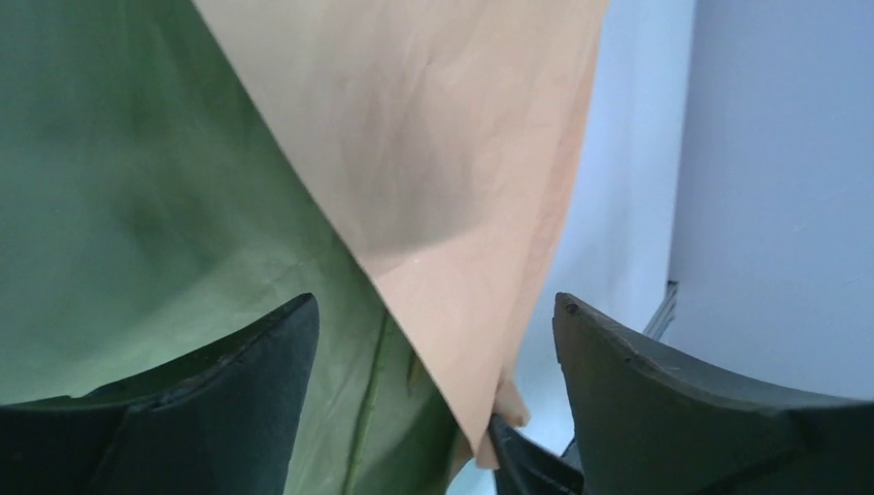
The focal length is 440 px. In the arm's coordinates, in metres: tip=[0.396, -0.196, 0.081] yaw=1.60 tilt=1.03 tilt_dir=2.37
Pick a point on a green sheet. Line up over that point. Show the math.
Green sheet: at (168, 236)
Going straight down, the gripper lands at: (312, 266)
Gap right in the picture ≈ -0.055 m
Gap up in the picture ≈ 0.023 m
Picture right, in the arm's axes = (cos(yaw), sin(yaw)) = (cos(1.60), sin(1.60)) = (-0.029, 1.000)
Picture up, in the arm's axes = (-sin(yaw), cos(yaw)) = (-1.000, -0.029)
Move = gap right × picture right + gap up × picture up = -0.055 × (-0.029, 1.000) + 0.023 × (-1.000, -0.029) = (-0.021, -0.056) m
New position = tip + move = (0.396, -0.196) + (-0.021, -0.056) = (0.375, -0.252) m
Distance to move = √((-0.021)² + (-0.056)²) = 0.060 m
Lined up already (within 0.02 m)? 0.060 ≥ 0.02, so no
